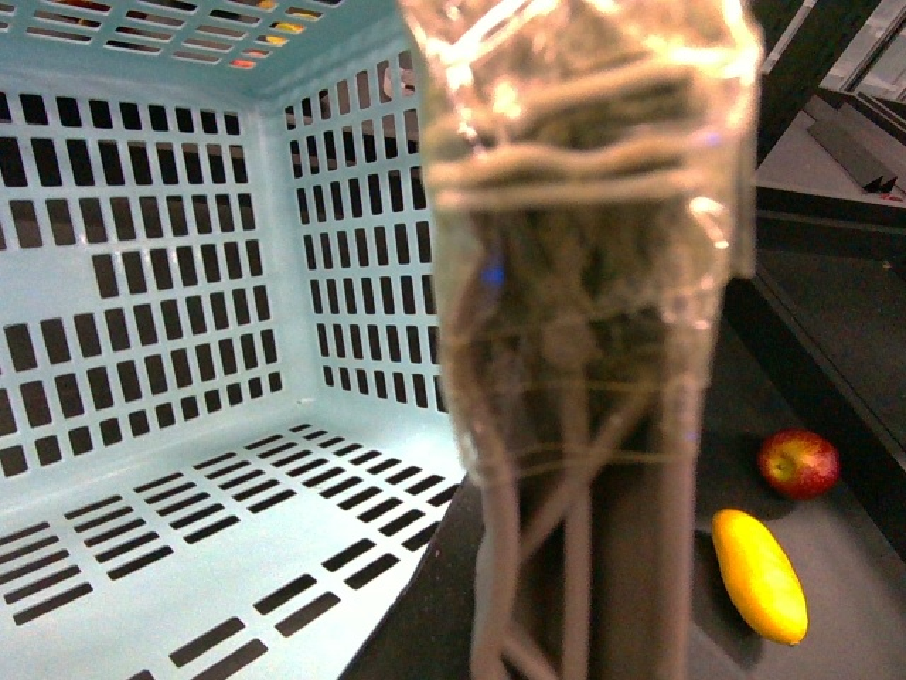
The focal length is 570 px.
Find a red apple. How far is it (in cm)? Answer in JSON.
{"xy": [796, 462], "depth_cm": 64.6}
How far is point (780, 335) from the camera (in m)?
0.823
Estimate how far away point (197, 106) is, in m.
0.305
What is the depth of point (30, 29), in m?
0.251
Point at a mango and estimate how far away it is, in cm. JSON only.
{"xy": [760, 574], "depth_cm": 49.7}
